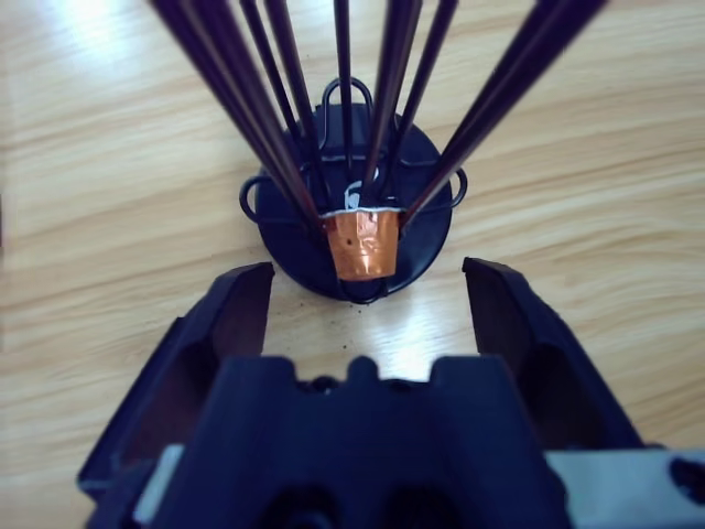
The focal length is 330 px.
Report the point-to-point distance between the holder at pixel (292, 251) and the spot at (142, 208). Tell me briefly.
Approximately 9.0 centimeters.
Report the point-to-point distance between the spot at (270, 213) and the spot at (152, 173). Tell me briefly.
Approximately 7.3 centimeters.
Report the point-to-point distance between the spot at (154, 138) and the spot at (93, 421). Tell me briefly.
Approximately 16.5 centimeters.
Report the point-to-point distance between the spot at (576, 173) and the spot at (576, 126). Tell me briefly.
Approximately 2.9 centimeters.
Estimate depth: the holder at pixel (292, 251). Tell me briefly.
Roughly 18.3 centimeters.
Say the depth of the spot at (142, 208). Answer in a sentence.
Its depth is about 18.6 centimeters.
